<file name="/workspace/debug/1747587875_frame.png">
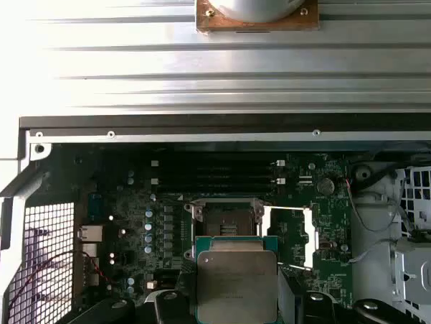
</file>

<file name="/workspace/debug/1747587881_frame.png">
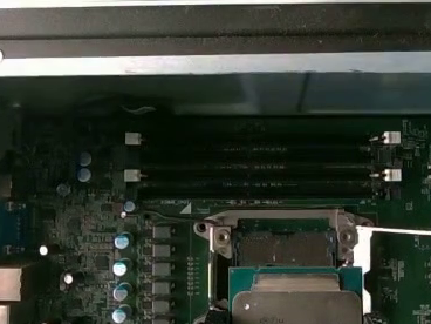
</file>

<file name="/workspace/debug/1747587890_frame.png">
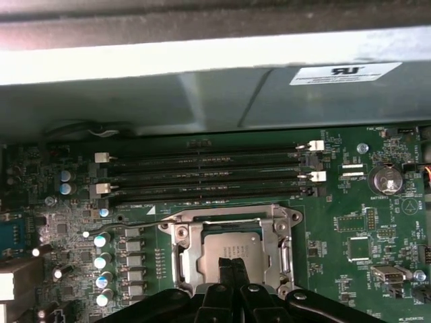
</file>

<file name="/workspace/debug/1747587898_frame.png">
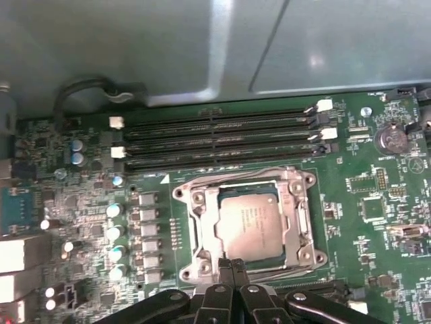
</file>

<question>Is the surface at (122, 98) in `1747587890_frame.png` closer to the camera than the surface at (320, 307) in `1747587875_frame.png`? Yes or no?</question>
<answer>No.</answer>
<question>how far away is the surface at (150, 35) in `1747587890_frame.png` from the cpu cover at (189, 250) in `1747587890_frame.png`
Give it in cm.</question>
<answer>16.1 centimeters.</answer>
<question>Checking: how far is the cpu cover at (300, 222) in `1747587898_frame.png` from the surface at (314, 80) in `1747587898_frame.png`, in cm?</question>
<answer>9.8 centimeters.</answer>
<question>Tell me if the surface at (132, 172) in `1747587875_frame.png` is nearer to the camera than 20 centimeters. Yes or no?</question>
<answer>No.</answer>
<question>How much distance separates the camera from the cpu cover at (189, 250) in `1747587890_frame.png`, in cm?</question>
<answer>18.3 centimeters.</answer>
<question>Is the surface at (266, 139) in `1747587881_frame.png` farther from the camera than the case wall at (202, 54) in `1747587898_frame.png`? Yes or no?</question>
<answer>Yes.</answer>
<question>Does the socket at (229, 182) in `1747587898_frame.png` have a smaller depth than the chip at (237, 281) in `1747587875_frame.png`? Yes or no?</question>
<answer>No.</answer>
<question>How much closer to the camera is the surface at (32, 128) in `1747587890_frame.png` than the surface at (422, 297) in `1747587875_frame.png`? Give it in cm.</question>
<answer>8.3 centimeters.</answer>
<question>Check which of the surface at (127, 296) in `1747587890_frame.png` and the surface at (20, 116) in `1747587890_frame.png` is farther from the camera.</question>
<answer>The surface at (127, 296) in `1747587890_frame.png`.</answer>
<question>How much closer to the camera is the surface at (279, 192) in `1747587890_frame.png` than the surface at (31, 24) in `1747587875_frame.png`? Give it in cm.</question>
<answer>19.0 centimeters.</answer>
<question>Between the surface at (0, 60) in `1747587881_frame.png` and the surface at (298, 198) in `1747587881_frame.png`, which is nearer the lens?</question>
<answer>The surface at (0, 60) in `1747587881_frame.png`.</answer>
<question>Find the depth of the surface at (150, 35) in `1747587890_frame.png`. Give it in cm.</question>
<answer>4.4 centimeters.</answer>
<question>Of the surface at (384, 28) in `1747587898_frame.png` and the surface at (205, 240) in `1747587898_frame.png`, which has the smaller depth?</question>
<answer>The surface at (384, 28) in `1747587898_frame.png`.</answer>
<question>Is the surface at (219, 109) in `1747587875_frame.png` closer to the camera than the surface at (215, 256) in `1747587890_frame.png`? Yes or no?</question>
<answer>No.</answer>
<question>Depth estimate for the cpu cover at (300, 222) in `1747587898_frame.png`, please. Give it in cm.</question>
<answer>18.3 centimeters.</answer>
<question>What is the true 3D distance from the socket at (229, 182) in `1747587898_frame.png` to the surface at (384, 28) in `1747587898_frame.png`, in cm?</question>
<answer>12.2 centimeters.</answer>
